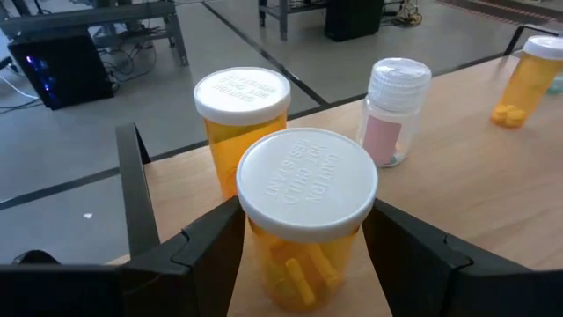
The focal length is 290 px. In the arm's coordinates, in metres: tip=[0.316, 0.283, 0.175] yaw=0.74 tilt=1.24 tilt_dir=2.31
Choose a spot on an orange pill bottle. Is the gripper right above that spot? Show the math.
Orange pill bottle: at (308, 173)
Spot straight below the gripper: (309, 210)
Offset right in the image ≈ -0.002 m
Offset up in the image ≈ -0.009 m, after correcting for the viewing angle (in raw pixels, the point is above the landing spot)
Image right, in the arm's axes = (cos(yaw), sin(yaw)) = (cos(0.74), sin(0.74)) = (0.738, 0.674)
Image up, in the arm's axes = (-sin(yaw), cos(yaw)) = (-0.674, 0.738)
Move = offset right × image right + offset up × image up = -0.002 × (0.738, 0.674) + (-0.009) × (-0.674, 0.738) = (0.005, -0.008) m
Target = tip + move = (0.316, 0.283) + (0.005, -0.008) = (0.321, 0.275) m
Length of the move = √(0.005² + (-0.008)²) = 0.009 m
Lined up (within 0.02 m)? 0.009 < 0.02, so yes
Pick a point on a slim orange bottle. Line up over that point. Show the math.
Slim orange bottle: at (243, 93)
Spot straight below the gripper: (309, 210)
Offset right in the image ≈ -0.029 m
Offset up in the image ≈ 0.050 m
Image right, in the arm's axes = (cos(yaw), sin(yaw)) = (cos(0.74), sin(0.74)) = (0.738, 0.674)
Image up, in the arm's axes = (-sin(yaw), cos(yaw)) = (-0.674, 0.738)
Move = offset right × image right + offset up × image up = -0.029 × (0.738, 0.674) + 0.050 × (-0.674, 0.738) = (-0.055, 0.017) m
Target = tip + move = (0.316, 0.283) + (-0.055, 0.017) = (0.261, 0.300) m
Length of the move = √((-0.055)² + 0.017²) = 0.058 m
Lined up before moving (within 0.02 m)? 0.058 ≥ 0.02, so no
